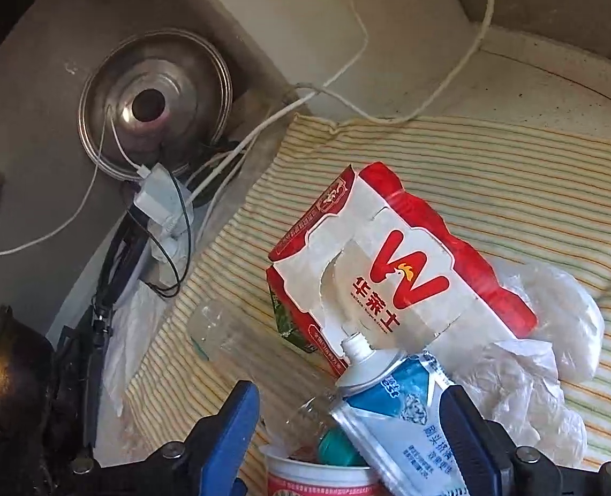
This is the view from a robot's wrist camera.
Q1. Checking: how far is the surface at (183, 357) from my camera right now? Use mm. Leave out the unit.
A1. 325

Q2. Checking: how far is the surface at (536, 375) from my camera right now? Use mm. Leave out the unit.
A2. 114

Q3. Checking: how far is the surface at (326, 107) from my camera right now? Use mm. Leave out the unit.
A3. 375

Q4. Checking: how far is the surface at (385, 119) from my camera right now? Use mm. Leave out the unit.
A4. 342

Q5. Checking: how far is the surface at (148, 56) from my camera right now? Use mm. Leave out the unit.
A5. 475

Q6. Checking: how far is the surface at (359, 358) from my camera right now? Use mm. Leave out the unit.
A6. 140

